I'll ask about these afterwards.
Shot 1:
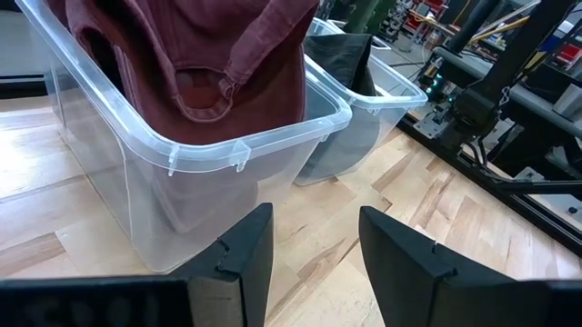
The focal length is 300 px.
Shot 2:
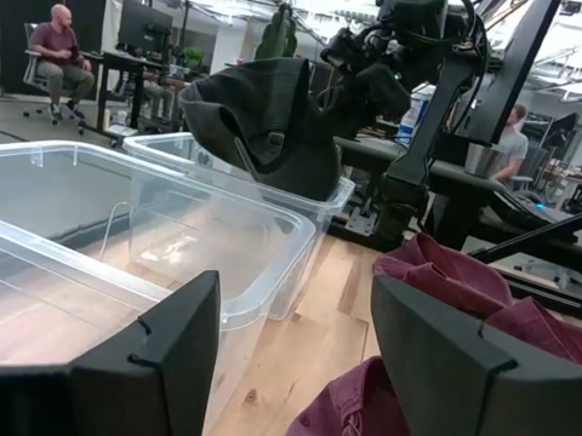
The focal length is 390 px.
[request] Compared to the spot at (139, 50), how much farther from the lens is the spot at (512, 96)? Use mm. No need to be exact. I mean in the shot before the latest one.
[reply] Around 652 millimeters.
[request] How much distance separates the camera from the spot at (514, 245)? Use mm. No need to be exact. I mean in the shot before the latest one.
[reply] Around 501 millimeters.
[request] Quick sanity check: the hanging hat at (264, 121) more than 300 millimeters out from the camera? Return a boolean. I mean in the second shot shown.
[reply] True
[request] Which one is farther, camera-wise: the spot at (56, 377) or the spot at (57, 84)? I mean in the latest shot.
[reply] The spot at (57, 84).
